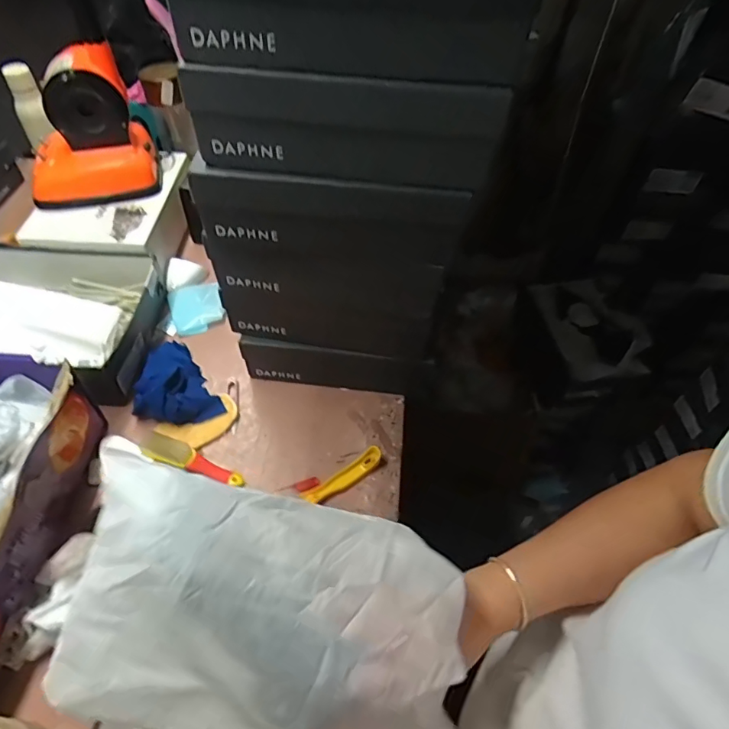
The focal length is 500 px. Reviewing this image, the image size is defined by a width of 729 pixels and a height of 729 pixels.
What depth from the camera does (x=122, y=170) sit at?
892 mm

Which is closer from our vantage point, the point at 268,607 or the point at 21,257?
the point at 268,607

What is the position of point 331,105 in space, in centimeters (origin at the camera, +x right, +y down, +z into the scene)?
(-3.1, -23.5, 46.1)

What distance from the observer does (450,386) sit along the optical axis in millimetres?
1180

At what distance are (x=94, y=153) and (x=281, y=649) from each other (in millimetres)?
883

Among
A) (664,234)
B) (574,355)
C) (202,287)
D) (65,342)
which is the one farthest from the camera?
(664,234)

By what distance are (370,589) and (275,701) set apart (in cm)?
9.4

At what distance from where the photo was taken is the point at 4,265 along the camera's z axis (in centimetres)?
86.1

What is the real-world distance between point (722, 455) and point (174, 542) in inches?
14.98

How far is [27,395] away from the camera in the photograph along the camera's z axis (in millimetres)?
658

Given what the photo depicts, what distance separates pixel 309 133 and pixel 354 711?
0.48 m

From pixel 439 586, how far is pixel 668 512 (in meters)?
0.19

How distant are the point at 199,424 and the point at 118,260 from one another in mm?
350

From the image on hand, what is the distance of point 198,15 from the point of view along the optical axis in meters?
0.41

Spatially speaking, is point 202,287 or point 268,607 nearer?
point 268,607

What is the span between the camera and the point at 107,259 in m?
0.86

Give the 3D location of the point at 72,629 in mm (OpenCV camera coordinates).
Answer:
(-205, 186, 336)

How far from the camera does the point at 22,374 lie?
65.0 cm

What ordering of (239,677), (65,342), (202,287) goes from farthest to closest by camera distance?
(202,287) > (65,342) > (239,677)

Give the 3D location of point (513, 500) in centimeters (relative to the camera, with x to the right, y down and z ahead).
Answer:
(42.8, 39.5, 143.0)

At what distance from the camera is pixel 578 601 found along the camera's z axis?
1.255 ft

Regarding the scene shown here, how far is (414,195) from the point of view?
20.19 inches

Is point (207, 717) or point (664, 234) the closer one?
point (207, 717)
